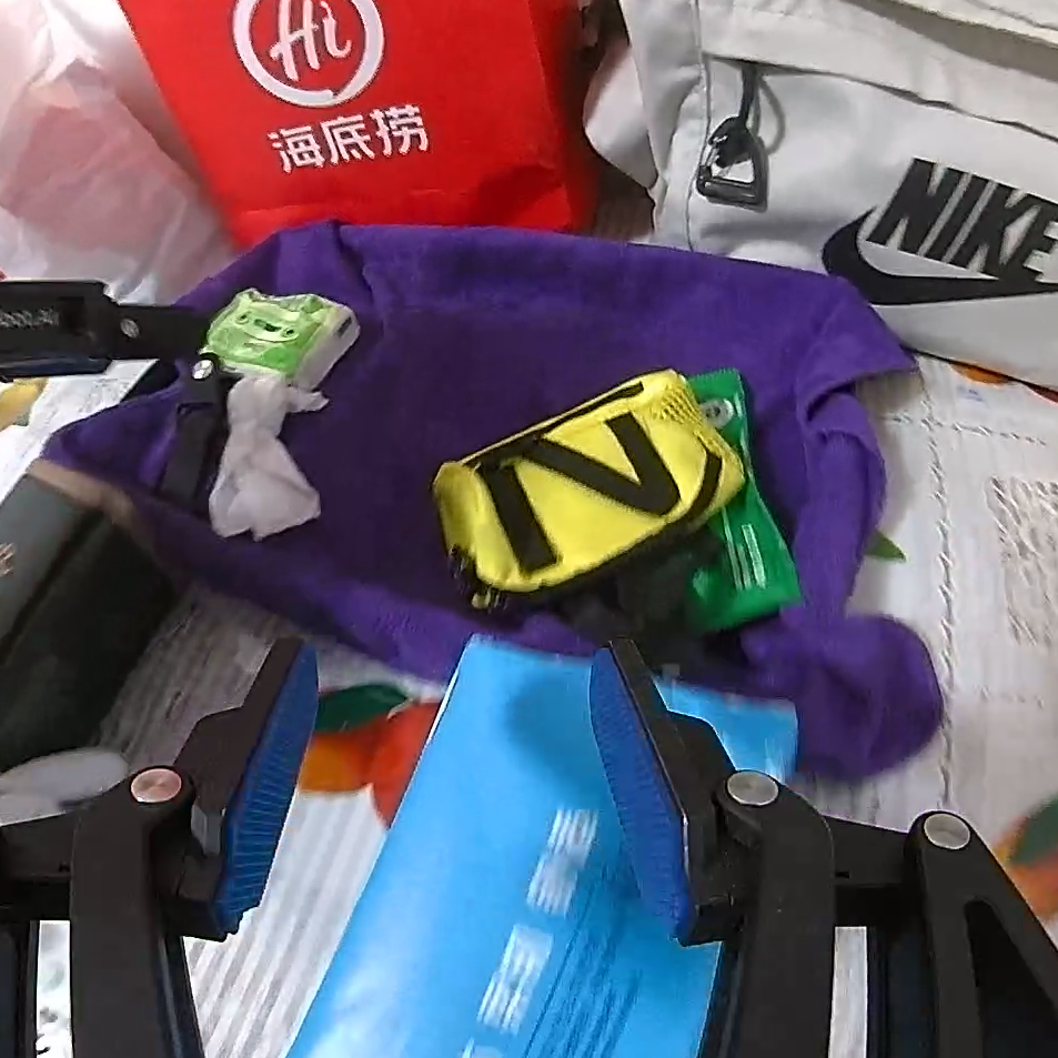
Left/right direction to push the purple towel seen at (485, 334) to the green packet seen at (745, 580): right.
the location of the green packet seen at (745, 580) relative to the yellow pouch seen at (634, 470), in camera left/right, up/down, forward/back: 30 millimeters right, 35 millimeters down and 29 millimeters back
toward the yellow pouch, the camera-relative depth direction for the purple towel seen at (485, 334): closer
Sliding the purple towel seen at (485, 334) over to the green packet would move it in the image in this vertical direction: down.
